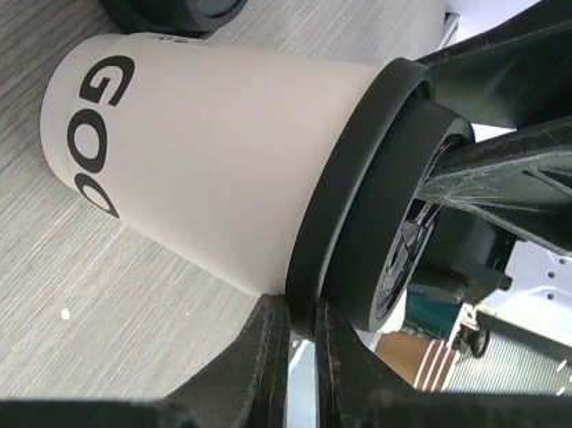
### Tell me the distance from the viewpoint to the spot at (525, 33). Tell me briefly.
7.0 in or so.

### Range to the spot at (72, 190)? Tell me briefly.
The depth is 8.0 in.

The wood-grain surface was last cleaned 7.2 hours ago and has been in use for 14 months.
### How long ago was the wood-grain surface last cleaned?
It was last cleaned 7.2 hours ago.

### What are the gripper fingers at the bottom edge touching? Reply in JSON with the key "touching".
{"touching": "black rim of a white cup"}

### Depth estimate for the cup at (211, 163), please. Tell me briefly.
5.8 in, roughly.

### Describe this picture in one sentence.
A white cup with black lettering and a black rim lies tilted over a grey wood-grain surface, with black gripper fingers at its rim and a cluttered background on the right.

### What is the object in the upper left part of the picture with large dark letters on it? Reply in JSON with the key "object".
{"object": "cup"}

